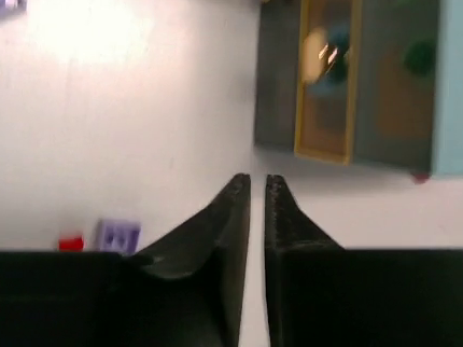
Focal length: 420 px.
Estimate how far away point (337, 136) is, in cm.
32.9
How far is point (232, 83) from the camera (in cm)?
43.6
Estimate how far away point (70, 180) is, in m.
0.367
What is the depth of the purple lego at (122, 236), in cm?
36.8
